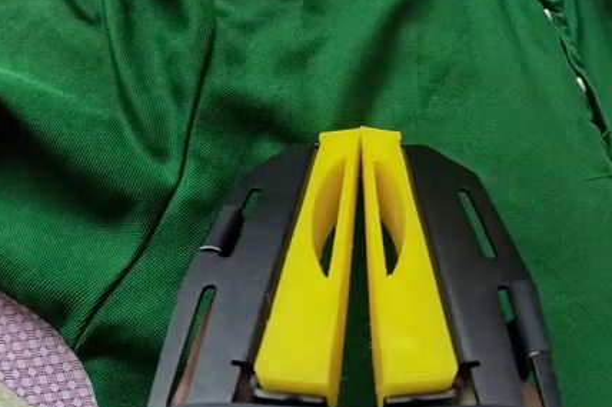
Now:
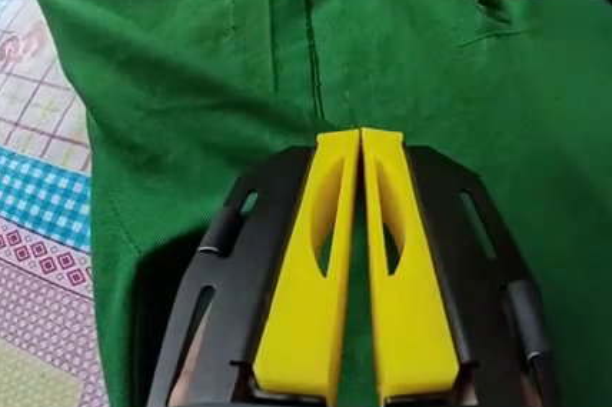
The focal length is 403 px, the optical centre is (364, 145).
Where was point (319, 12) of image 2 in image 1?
[470, 100]
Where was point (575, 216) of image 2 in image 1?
out of view
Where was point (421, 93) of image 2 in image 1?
[548, 221]
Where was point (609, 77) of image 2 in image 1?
out of view
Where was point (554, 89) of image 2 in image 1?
out of view
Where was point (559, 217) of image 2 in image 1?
out of view
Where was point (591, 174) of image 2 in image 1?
out of view
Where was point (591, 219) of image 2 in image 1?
out of view
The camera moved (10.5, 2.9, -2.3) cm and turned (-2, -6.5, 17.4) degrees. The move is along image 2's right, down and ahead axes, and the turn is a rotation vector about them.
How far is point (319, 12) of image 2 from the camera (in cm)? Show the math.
Same point in image 1: (470, 100)
Lens distortion: small
With the camera's turn undone = (470, 100) rotated by (2, 6.5, -17.4) degrees = (499, 46)
Shift in x = 499 - 319 = 180 px
Pixels from centre = 499 - 364 = 135 px
Depth = (focal length * move right - pixels from centre * move ahead) / shift = (403 * 10.5 - 135 * (-2.3)) / 180 = (4231.5 - (-310.5)) / 180 = 4542 / 180 = 25.2 cm
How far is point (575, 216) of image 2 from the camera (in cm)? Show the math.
Same point in image 1: out of view, so can't triangulate
Depth by eye: about 20.6 cm
